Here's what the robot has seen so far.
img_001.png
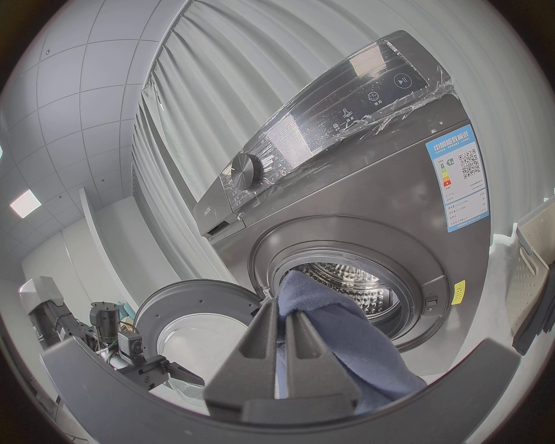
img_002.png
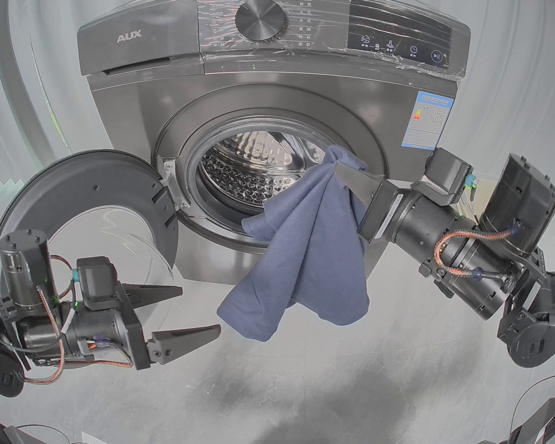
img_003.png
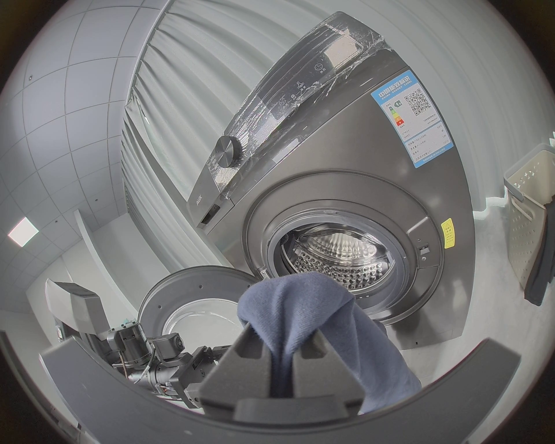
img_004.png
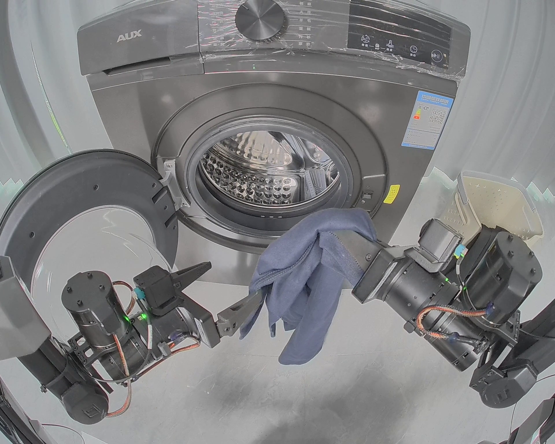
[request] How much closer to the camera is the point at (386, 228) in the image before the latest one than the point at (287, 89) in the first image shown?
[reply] 386 mm
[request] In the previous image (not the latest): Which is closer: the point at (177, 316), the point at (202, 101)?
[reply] the point at (177, 316)
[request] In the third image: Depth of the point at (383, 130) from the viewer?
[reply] 147 mm
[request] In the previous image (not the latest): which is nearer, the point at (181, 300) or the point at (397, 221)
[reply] the point at (397, 221)
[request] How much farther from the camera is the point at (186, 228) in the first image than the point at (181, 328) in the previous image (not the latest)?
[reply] 1154 mm
